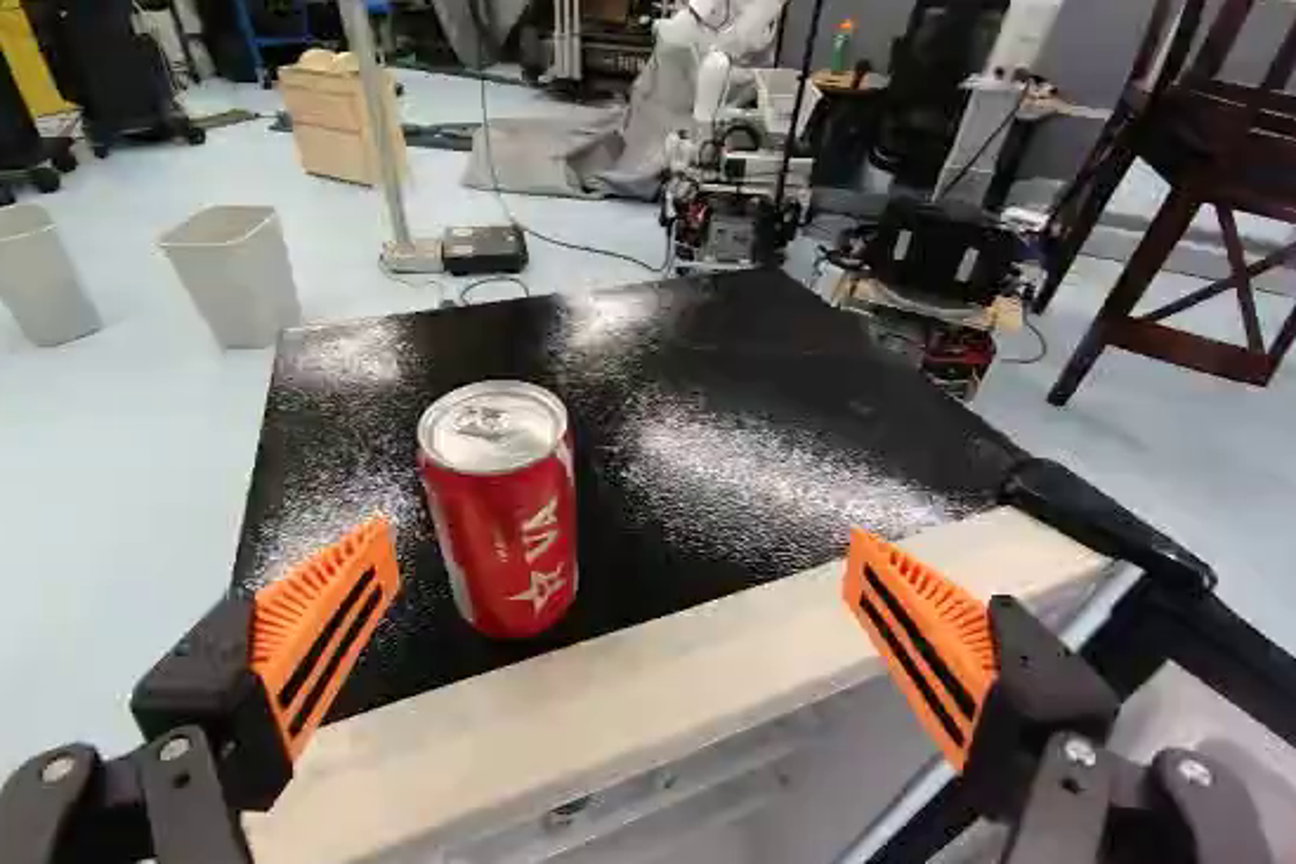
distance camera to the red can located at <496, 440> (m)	0.207
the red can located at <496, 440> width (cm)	5.4
